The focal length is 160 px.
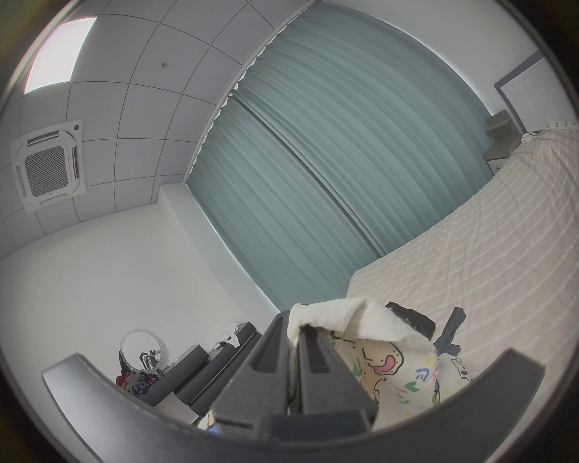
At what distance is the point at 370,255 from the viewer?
1.37m

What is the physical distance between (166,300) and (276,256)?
149.3 centimetres

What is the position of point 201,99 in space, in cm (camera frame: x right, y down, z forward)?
(-104.9, -158.0, 136.0)

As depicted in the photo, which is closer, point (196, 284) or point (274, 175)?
point (274, 175)

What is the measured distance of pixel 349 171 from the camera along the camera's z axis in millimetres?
1262

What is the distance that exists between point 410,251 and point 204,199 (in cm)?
257.5

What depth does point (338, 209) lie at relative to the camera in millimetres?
1396

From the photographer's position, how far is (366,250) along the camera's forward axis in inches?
54.31

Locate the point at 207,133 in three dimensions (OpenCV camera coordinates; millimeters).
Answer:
(-1162, -1389, 1846)

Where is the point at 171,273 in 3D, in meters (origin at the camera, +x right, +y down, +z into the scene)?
(-1.578, 0.566, 1.742)

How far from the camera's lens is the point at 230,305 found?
1.84 meters

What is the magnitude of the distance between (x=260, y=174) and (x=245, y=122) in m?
0.67

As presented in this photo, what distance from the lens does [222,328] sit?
1.76m

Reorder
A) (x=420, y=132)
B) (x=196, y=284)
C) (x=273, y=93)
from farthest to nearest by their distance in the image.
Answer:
(x=196, y=284)
(x=273, y=93)
(x=420, y=132)

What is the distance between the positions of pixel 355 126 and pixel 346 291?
1.63 metres

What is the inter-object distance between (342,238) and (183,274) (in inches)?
81.63

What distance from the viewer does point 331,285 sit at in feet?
5.46

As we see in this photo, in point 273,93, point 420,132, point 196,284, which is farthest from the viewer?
point 196,284

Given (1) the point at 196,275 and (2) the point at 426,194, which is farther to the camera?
(1) the point at 196,275

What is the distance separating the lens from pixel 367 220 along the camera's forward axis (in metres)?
1.31

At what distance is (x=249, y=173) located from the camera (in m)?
1.72

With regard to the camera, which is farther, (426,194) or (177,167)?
(177,167)

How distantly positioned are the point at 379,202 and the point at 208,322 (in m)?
2.35
